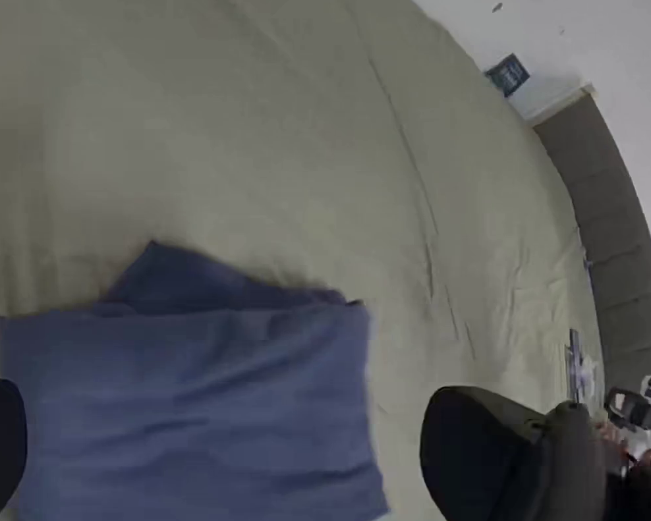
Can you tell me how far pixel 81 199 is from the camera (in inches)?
6.72

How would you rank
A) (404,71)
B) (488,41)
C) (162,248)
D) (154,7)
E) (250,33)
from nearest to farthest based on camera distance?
(162,248)
(154,7)
(250,33)
(404,71)
(488,41)

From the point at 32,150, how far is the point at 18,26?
0.10m

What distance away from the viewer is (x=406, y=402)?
1.044 ft

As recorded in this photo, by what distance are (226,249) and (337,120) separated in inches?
7.78

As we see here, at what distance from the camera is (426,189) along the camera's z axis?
17.54 inches

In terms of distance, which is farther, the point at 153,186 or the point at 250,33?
the point at 250,33

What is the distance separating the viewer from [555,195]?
1145 mm

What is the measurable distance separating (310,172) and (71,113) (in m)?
0.19

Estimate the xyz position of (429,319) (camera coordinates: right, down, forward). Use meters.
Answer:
(0.107, 0.060, 0.375)

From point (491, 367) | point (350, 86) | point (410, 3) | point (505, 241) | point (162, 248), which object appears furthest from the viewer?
point (410, 3)

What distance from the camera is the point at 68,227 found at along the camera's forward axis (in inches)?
6.41

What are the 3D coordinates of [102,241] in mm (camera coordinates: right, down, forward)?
(-118, -8, 175)

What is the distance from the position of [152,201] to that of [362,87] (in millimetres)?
318

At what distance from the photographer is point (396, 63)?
0.53 meters

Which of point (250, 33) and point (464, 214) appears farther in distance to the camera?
point (464, 214)

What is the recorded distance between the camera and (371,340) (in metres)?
0.30

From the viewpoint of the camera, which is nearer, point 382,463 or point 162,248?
point 162,248

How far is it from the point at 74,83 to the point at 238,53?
0.512 feet

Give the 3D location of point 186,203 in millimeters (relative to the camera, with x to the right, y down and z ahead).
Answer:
(-85, -35, 218)

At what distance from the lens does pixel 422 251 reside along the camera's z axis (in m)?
0.40

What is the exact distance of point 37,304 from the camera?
14.4cm

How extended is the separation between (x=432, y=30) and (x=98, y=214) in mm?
962
